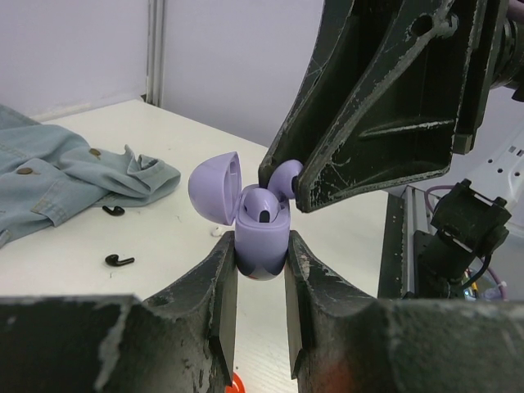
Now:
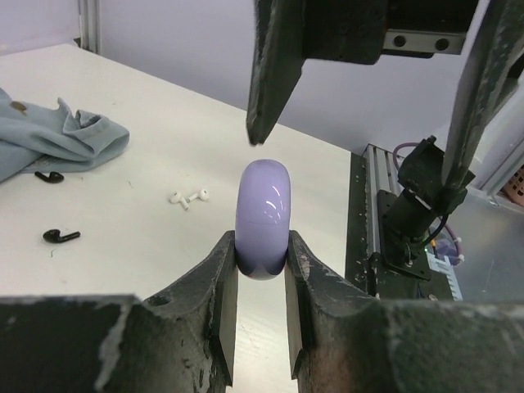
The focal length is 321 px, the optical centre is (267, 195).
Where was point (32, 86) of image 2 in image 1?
[105, 135]
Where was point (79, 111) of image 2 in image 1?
[140, 156]
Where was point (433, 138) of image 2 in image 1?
[468, 182]
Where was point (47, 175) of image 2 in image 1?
[112, 209]
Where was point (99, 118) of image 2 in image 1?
[156, 161]
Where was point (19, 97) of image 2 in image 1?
[95, 145]
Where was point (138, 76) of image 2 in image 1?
[191, 125]
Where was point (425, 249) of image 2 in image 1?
[465, 292]
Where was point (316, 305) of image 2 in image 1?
on the gripper
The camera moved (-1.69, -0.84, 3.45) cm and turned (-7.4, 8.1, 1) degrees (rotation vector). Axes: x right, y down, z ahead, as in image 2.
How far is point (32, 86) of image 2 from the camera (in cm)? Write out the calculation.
Match in image 1: (105, 135)
Lens distortion: small
Without the rotation = (105, 135) rotated by (7.4, -8.1, -1) degrees = (34, 87)
Parallax in x = 34 - 32 = 2 px, too small to triangulate
Depth by eye ~ 54.2 cm
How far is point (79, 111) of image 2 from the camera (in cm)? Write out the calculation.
Match in image 1: (140, 156)
Lens distortion: small
Without the rotation = (140, 156) rotated by (7.4, -8.1, -1) degrees = (79, 111)
Parallax in x = 79 - 79 = 0 px, too small to triangulate
Depth by eye ~ 43.7 cm
